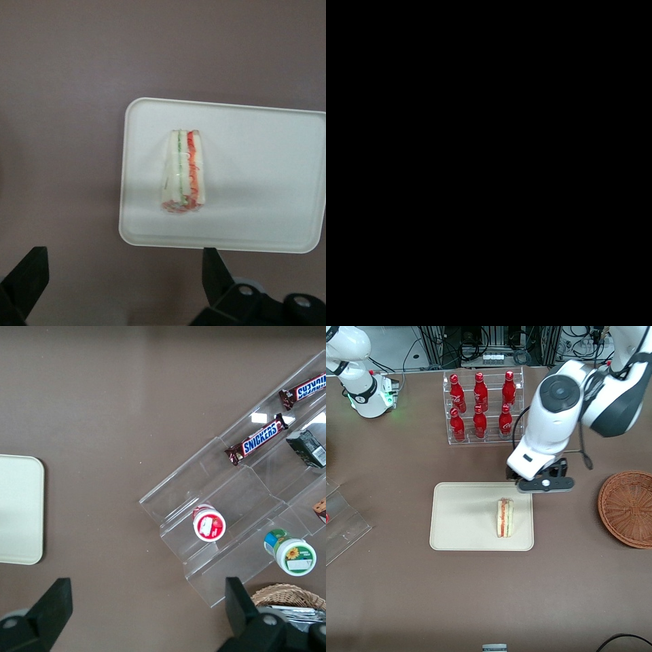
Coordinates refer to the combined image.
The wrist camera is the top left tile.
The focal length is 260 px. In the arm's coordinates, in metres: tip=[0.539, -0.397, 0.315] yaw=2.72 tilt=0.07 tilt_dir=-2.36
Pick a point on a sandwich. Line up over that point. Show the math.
Sandwich: pixel (182, 171)
Going straight down, the gripper lands at: (135, 177)
Error right in the image ≈ 0.074 m
Error up in the image ≈ 0.019 m
Image right, in the arm's axes = (cos(yaw), sin(yaw)) = (cos(2.72), sin(2.72)) = (-0.912, 0.409)
Image up, in the arm's axes = (-sin(yaw), cos(yaw)) = (-0.409, -0.912)
Move = error right × image right + error up × image up = 0.074 × (-0.912, 0.409) + 0.019 × (-0.409, -0.912) = (-0.075, 0.013) m
Goal = tip + move = (0.539, -0.397) + (-0.075, 0.013) = (0.464, -0.384) m
Length of the move = √((-0.075)² + 0.013²) = 0.076 m
Already lined up (within 0.02 m)? 0.076 ≥ 0.02, so no
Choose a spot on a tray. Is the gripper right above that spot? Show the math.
Tray: pixel (267, 177)
Going straight down, the gripper lands at: (135, 177)
Error right in the image ≈ 0.243 m
Error up in the image ≈ -0.002 m
Image right, in the arm's axes = (cos(yaw), sin(yaw)) = (cos(2.72), sin(2.72)) = (-0.912, 0.409)
Image up, in the arm's axes = (-sin(yaw), cos(yaw)) = (-0.409, -0.912)
Move = error right × image right + error up × image up = 0.243 × (-0.912, 0.409) + (-0.002) × (-0.409, -0.912) = (-0.221, 0.101) m
Goal = tip + move = (0.539, -0.397) + (-0.221, 0.101) = (0.318, -0.296) m
Length of the move = √((-0.221)² + 0.101²) = 0.243 m
Lined up (within 0.02 m)? 0.243 ≥ 0.02, so no
